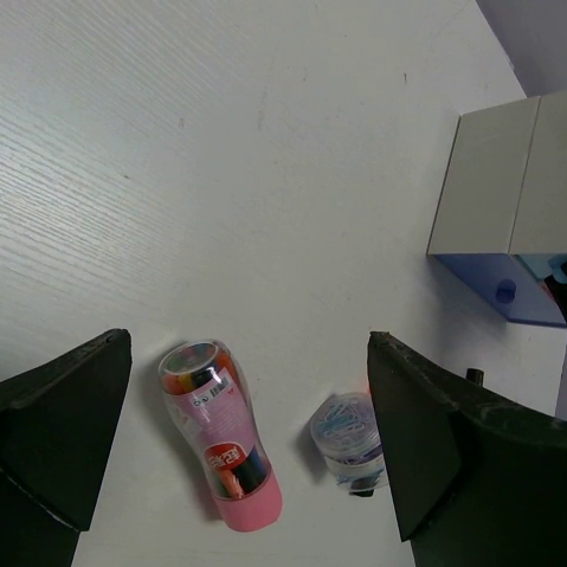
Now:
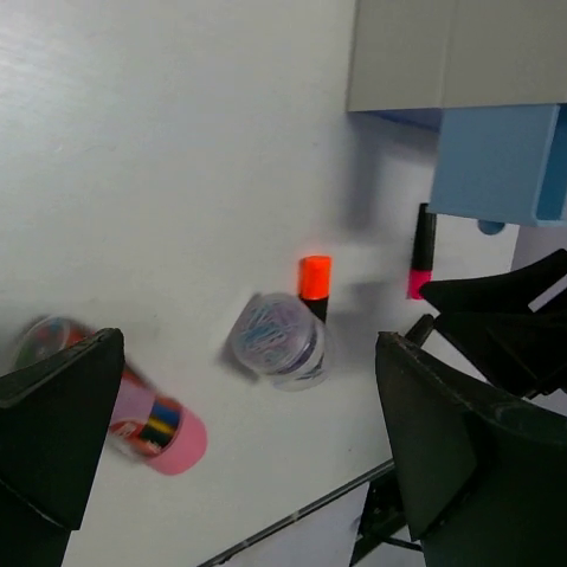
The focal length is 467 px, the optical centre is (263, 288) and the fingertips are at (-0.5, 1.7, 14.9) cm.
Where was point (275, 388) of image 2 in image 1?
[338, 489]
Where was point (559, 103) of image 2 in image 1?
out of view
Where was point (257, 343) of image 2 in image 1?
[335, 431]
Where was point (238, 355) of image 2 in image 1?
[315, 439]
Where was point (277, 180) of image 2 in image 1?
[366, 300]
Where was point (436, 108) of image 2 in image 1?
[504, 254]
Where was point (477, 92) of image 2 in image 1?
[540, 245]
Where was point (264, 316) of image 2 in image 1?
[342, 410]
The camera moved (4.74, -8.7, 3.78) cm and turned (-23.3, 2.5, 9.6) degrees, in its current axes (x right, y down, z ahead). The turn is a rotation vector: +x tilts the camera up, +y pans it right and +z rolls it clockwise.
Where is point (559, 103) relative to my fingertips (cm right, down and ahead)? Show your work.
Same point in image 1: out of view, so can't triangulate
Depth ≈ 27.1 cm
Right of the camera ≈ 17.5 cm
Down from the camera ≈ -10.9 cm
Offset = (right, down, depth) - fingertips = (17.5, -10.9, 27.1) - (-0.5, 1.7, 14.9) = (18.0, -12.6, 12.2) cm
Between the fingers? no
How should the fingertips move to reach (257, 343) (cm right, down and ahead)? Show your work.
Same point in image 1: (335, 431)
Lens distortion: small
Corrected for the turn = (335, 431) rotated by (23.3, -2.5, -9.6) degrees = (318, 226)
Shift in y = 226 - 343 = -117 px
Pixels from centre = 226 - 288 = -62 px
Depth = (focal length * move down - pixels from centre * move ahead) / shift = (467 * (-8.7) - (-62) * 3.78) / (-117) = (-4062.9 - (-234.36)) / (-117) = -3828.54 / (-117) = 32.7 cm
Right of the camera = (x - centre x) * depth / focal length = (257 - 263) * 32.7 / 467 = -0.4 cm
Down from the camera = (y - centre y) * depth / focal length = (343 - 288) * 32.7 / 467 = 3.9 cm
Offset = (right, down, depth) - fingertips = (-0.4, 3.9, 32.7) - (-0.5, 1.7, 14.9) = (0.1, 2.2, 17.8) cm
Between the fingers? no
